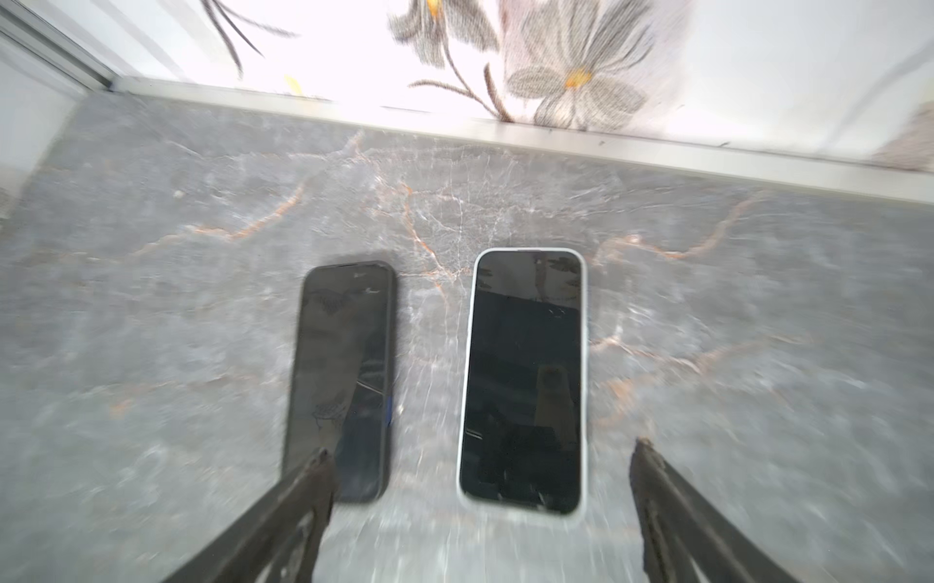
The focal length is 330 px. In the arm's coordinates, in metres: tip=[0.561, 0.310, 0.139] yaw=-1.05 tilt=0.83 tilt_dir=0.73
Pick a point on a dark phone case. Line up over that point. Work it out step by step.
Dark phone case: pixel (374, 494)
Going straight down, the gripper lands at: (517, 435)
Error right in the picture ≈ -0.090 m
Error up in the picture ≈ -0.032 m
Picture right, in the arm's axes = (cos(yaw), sin(yaw)) = (cos(-1.05), sin(-1.05)) = (0.498, -0.867)
Picture up, in the arm's axes = (-sin(yaw), cos(yaw)) = (0.867, 0.498)
Move = error right × picture right + error up × picture up = -0.090 × (0.498, -0.867) + (-0.032) × (0.867, 0.498) = (-0.073, 0.062) m
New position = tip + move = (0.561, 0.310) + (-0.073, 0.062) = (0.488, 0.372) m
Distance to move = √((-0.073)² + 0.062²) = 0.096 m
Lined up before moving (within 0.02 m)? 0.096 ≥ 0.02, so no
